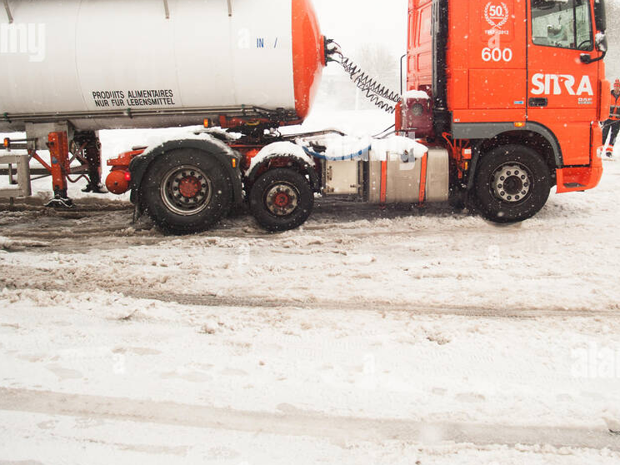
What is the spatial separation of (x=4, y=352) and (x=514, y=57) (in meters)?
6.74

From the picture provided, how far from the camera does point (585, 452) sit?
289 cm

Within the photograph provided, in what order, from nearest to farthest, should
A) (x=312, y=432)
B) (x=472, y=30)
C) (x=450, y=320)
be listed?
(x=312, y=432) < (x=450, y=320) < (x=472, y=30)

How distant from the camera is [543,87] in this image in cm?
738

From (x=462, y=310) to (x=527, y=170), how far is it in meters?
3.73

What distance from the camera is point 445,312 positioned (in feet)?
15.7

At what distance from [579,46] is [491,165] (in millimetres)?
2104

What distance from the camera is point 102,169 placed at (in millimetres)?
8949

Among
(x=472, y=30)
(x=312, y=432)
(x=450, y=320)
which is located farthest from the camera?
(x=472, y=30)

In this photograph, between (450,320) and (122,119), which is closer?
(450,320)

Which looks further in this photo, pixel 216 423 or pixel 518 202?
pixel 518 202

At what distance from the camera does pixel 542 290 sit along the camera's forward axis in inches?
205

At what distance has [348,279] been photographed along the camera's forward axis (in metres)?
5.69

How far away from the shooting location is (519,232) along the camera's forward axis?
7415 millimetres

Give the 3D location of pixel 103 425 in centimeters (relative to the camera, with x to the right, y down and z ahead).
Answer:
(-116, 109, 339)

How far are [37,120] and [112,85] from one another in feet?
3.99

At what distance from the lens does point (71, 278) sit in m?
5.93

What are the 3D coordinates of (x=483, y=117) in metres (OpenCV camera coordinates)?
(2.49, -1.65, 7.48)

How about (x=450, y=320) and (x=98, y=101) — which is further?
(x=98, y=101)

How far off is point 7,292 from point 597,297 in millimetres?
5591

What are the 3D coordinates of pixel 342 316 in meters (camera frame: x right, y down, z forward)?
(0.29, 0.71, 4.78)

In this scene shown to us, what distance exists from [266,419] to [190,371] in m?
0.83

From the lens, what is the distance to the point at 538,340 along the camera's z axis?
4185mm
